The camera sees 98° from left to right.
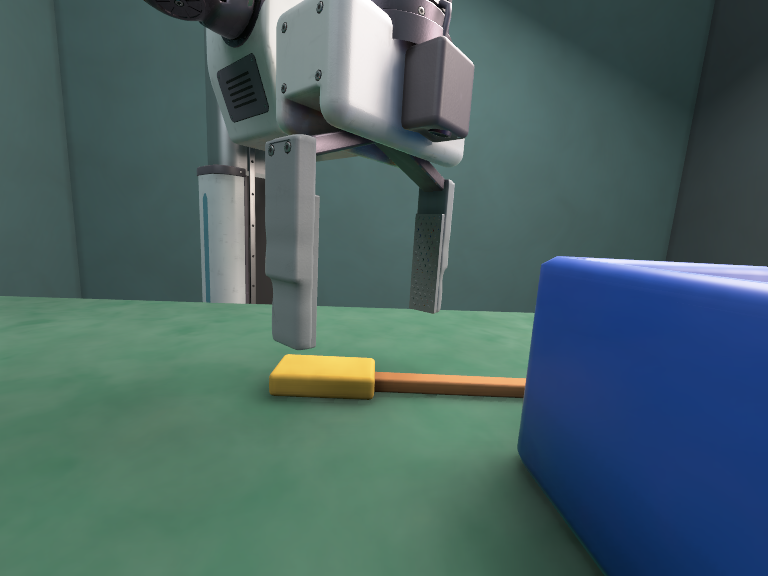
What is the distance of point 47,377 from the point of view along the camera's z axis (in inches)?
7.86

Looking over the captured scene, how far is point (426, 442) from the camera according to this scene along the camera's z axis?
0.157 m

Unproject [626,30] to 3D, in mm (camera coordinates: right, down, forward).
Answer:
(1651, -1753, 2289)

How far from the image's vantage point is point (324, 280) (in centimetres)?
237.9

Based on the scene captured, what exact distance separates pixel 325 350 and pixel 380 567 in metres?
0.180

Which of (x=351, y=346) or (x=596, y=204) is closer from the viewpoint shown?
(x=351, y=346)

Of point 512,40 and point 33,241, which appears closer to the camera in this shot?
point 33,241

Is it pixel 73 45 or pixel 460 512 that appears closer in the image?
pixel 460 512

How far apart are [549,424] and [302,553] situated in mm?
92

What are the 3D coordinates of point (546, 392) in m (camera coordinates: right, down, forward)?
(0.060, 0.039, 0.125)

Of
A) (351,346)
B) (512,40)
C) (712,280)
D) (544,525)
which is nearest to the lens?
(712,280)

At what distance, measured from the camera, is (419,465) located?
0.141 metres

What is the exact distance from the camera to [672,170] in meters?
2.487

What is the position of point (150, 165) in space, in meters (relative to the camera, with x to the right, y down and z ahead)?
(-1.494, -0.784, 2.151)

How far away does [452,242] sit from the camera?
2421 millimetres

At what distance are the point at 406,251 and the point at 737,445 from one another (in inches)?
92.76

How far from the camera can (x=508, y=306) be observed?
2.544 m

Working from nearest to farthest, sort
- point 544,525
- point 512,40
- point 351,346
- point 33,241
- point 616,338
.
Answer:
point 616,338 → point 544,525 → point 351,346 → point 33,241 → point 512,40

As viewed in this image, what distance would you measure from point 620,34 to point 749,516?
323.6 centimetres

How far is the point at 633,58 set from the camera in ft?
7.627

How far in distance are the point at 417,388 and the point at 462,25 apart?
2.703 meters

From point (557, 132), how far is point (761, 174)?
1.172 metres

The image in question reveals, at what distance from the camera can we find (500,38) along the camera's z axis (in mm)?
2222
